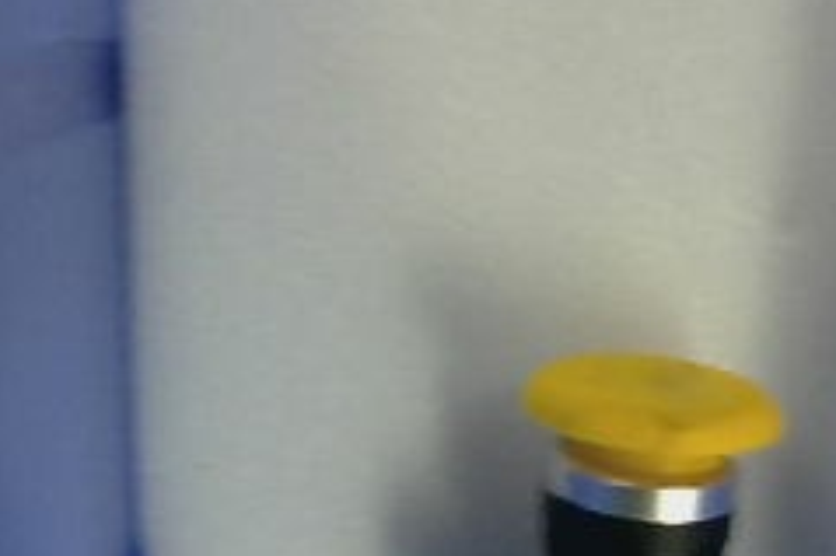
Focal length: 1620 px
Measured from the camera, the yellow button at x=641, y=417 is 264 millimetres away.
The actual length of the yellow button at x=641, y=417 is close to 41 millimetres.
